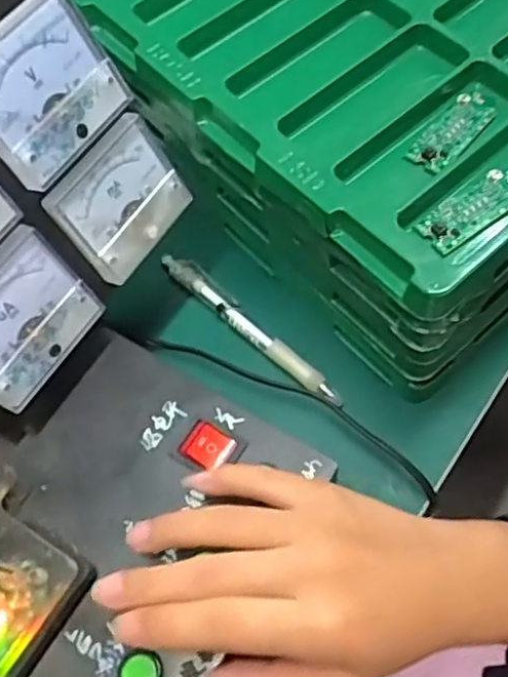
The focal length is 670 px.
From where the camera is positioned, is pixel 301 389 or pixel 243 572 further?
pixel 301 389

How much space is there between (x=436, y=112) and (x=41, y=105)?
198 mm

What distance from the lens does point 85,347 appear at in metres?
0.360

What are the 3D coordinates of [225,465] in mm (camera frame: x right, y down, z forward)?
(-13, 56, 302)

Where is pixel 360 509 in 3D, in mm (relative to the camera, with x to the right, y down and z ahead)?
(46, 73, 286)

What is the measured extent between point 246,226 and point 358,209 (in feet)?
0.369

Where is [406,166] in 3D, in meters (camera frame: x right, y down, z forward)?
(0.078, -0.088, 0.339)

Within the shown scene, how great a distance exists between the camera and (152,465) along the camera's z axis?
0.327 m

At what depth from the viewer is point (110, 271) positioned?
1.089 feet

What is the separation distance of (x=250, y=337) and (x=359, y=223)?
11.9cm

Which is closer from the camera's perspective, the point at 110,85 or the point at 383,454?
the point at 110,85

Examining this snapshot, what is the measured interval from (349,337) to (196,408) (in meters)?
0.105

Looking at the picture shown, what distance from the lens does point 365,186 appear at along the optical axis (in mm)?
328

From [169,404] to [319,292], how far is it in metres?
0.108

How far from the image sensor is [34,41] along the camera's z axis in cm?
28.0

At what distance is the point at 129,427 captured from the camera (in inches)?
13.27

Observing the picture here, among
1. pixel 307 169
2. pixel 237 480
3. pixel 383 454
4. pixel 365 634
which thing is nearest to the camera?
pixel 365 634

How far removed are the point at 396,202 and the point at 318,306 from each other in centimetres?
9.8

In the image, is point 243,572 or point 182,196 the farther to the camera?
point 182,196

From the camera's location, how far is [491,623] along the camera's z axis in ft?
0.923

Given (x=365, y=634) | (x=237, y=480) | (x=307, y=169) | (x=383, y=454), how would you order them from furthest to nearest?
(x=383, y=454), (x=307, y=169), (x=237, y=480), (x=365, y=634)

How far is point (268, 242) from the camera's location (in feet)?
1.309

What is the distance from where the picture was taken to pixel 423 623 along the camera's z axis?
0.268 meters
